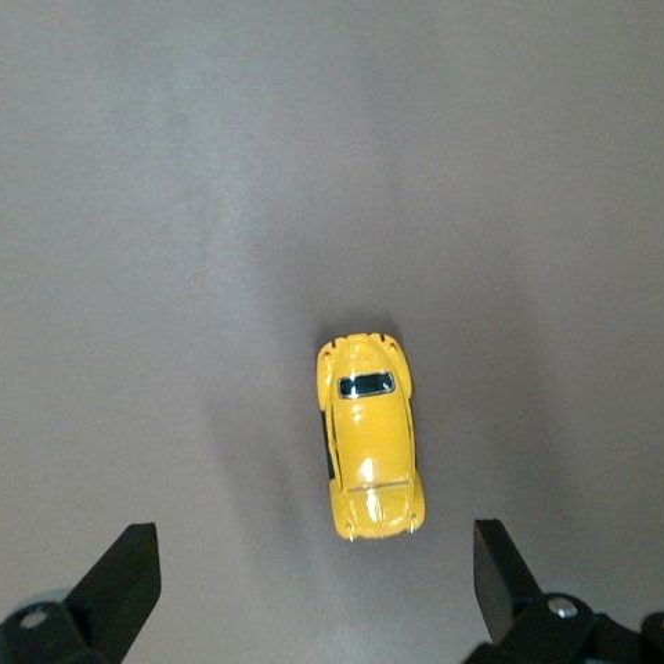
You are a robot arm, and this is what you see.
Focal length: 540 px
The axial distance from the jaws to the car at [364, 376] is 101 mm.
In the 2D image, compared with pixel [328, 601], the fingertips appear higher.
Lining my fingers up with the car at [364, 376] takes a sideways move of 17 mm to the right.
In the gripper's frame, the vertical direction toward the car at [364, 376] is up.
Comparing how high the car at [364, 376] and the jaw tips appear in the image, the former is higher.
